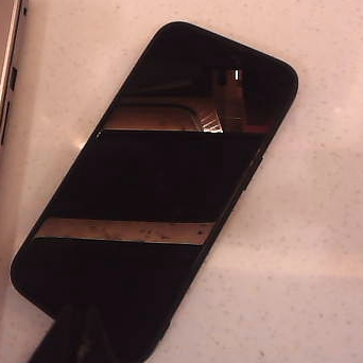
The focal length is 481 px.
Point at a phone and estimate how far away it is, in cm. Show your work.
Pixel: (152, 195)
Edges: (87, 142), (222, 226)
Span in the image = sqrt((222 - 87)^2 + (226 - 142)^2) = 159 px
True span ≈ 7.9 cm
Distance = focal length * true span / span in the image = 481 * 7.9 / 159 = 23.9 cm
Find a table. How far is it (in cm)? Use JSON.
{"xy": [354, 206], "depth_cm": 21.9}
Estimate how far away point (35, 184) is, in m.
0.257
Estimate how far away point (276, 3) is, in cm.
26.1
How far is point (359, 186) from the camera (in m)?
0.221
